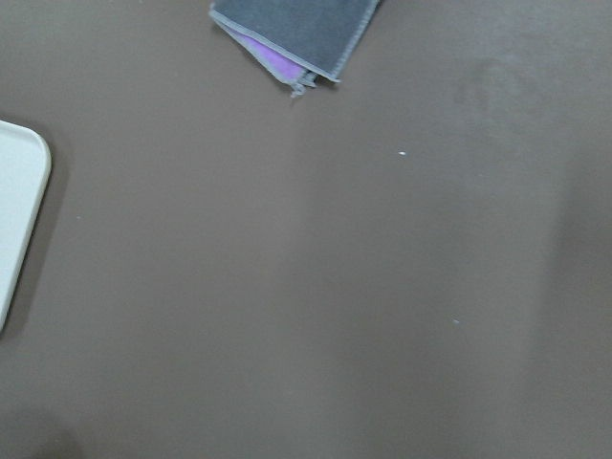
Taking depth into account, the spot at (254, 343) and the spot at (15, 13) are 0.42 m apart.
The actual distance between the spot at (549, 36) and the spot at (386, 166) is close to 0.16 m.
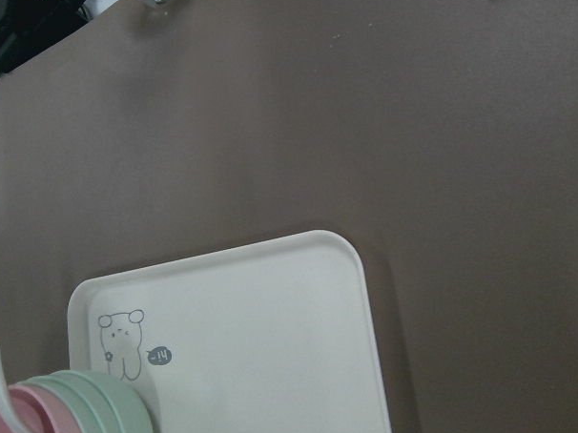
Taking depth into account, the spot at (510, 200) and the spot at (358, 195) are 0.10 m apart.
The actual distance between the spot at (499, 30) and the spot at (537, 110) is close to 0.06 m.
